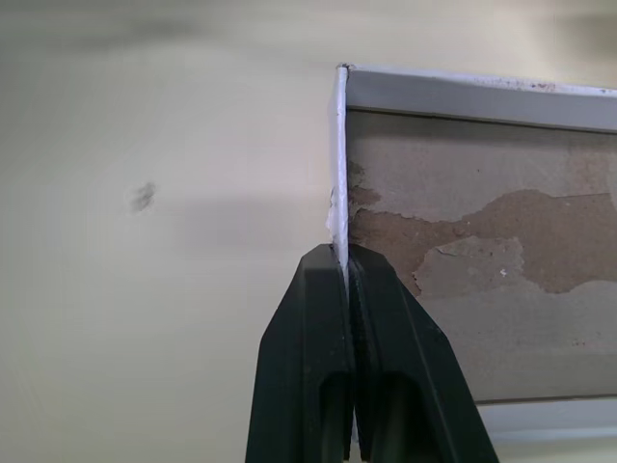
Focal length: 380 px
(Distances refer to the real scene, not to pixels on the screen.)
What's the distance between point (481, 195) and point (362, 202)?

approx 4.0 cm

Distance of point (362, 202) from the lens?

I'd estimate 11.2 cm.

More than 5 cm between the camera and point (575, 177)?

Yep

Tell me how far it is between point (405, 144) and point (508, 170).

roughly 3.7 cm

